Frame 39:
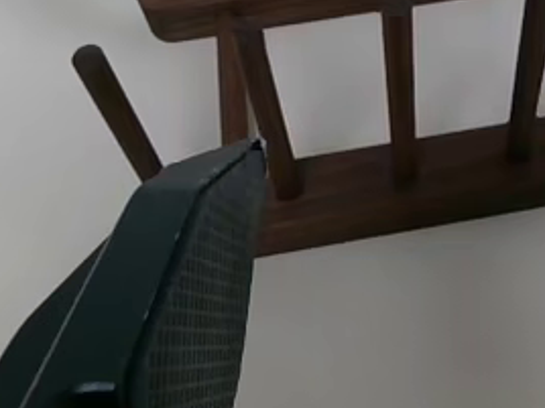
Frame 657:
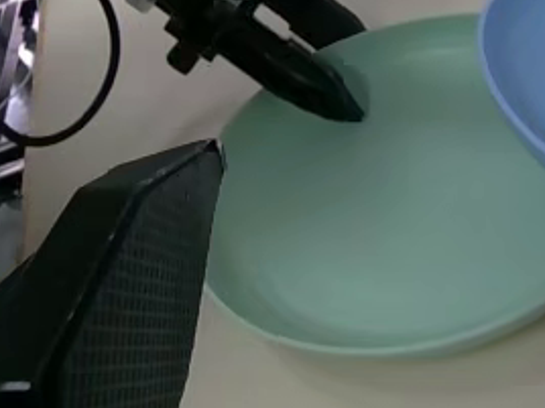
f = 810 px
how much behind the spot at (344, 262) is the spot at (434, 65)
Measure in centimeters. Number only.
5.8
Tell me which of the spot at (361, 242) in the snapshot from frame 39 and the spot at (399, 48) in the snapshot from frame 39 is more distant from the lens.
spot at (361, 242) in the snapshot from frame 39
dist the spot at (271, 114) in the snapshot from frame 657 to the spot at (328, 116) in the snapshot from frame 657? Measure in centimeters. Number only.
2.8
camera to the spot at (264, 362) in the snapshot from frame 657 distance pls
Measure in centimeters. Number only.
29.4
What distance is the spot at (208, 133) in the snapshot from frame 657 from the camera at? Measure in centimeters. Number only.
39.9
